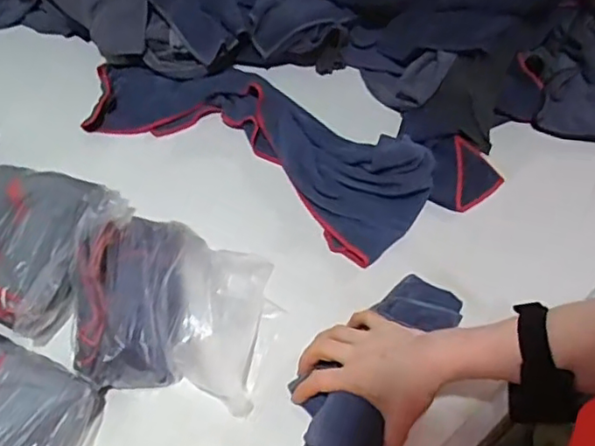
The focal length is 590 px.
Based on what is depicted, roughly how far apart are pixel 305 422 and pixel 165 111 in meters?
0.466

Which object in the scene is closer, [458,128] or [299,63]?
[458,128]

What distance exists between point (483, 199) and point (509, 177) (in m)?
0.045

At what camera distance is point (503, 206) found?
673 mm

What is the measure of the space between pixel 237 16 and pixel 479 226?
431 millimetres

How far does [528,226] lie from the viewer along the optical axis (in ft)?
2.148

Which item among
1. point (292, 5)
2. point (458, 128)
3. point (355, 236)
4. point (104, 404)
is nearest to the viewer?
point (104, 404)

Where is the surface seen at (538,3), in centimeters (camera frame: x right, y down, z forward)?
(28.1, -25.6, 69.1)

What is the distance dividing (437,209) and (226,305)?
0.261 meters

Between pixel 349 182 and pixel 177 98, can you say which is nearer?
pixel 349 182

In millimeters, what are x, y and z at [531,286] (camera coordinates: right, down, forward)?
(246, 67, 622)

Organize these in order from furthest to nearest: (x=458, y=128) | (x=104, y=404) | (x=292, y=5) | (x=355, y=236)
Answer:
(x=292, y=5), (x=458, y=128), (x=355, y=236), (x=104, y=404)

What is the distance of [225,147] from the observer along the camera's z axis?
755 millimetres

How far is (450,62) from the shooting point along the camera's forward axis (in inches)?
28.20

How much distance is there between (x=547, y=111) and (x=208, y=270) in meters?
0.451

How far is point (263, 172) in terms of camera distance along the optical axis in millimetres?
729

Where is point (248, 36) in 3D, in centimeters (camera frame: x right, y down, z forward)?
(-6.5, -25.1, 79.7)

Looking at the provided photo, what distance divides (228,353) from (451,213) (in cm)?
29.2

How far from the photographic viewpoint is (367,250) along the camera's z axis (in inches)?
25.32

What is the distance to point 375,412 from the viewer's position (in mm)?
502

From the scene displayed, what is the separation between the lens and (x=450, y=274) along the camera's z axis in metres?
0.626

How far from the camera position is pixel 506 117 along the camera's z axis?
0.722 m

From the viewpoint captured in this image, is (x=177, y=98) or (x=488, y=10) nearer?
(x=488, y=10)
